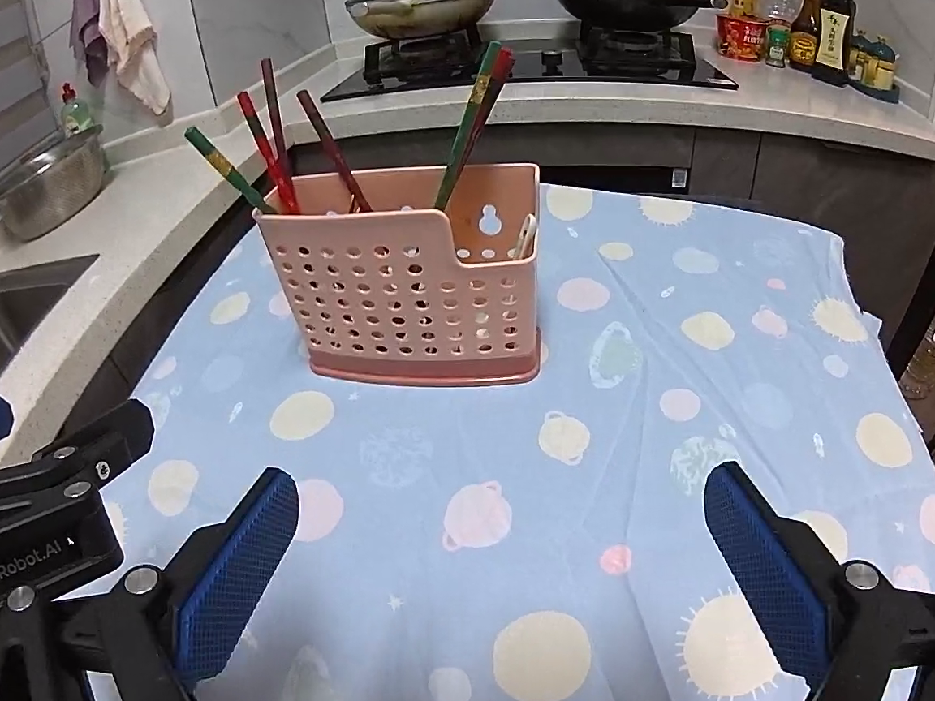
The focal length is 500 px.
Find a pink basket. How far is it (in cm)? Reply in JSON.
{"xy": [402, 290], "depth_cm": 31.8}
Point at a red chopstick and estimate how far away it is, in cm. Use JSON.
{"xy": [303, 96], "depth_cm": 30.2}
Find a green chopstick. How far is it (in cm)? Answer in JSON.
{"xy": [196, 137], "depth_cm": 23.5}
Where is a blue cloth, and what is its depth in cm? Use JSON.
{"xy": [501, 631], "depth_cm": 23.5}
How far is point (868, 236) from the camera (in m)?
0.806
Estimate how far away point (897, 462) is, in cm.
28.0
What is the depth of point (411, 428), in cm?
34.1
